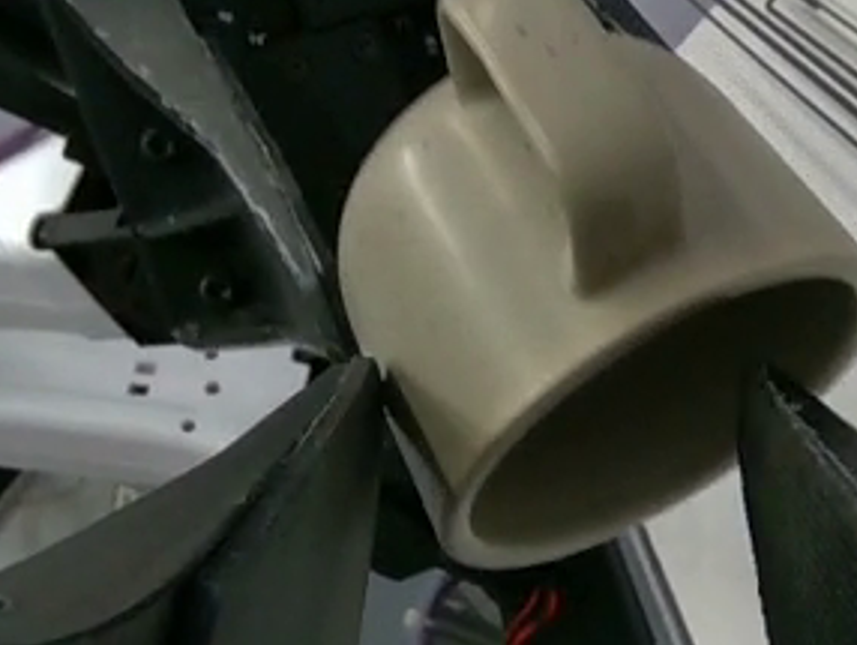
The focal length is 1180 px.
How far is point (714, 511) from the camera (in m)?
0.50
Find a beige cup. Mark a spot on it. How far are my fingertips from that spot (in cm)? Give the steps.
Where the fingertips would meet: at (555, 361), depth ~ 14.9 cm
Beige cup: at (579, 247), depth ~ 13.5 cm
Forward = object depth - fingertip depth = 13.5 - 14.9 = -1.4 cm
Right of the fingertips ~ 0.3 cm
Down from the fingertips ~ -1.5 cm
Distance = sqrt(forward**2 + right**2 + down**2) = sqrt((-1.4)**2 + 0.3**2 + (-1.5)**2) = 2.1 cm
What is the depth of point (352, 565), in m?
0.12
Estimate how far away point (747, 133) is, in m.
0.16
